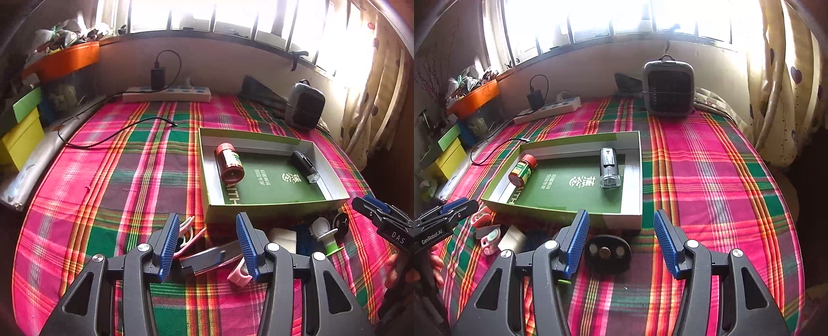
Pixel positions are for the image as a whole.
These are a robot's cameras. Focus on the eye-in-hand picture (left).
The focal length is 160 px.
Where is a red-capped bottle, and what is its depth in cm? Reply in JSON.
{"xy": [229, 163], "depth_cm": 19.7}
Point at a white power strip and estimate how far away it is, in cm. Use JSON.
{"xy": [165, 96], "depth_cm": 39.3}
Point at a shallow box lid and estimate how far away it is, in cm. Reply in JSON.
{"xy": [261, 208], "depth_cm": 15.8}
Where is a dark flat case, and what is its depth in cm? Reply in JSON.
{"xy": [212, 258], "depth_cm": 13.8}
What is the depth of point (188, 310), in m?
0.11
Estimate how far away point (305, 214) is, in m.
0.19
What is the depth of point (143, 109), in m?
0.35
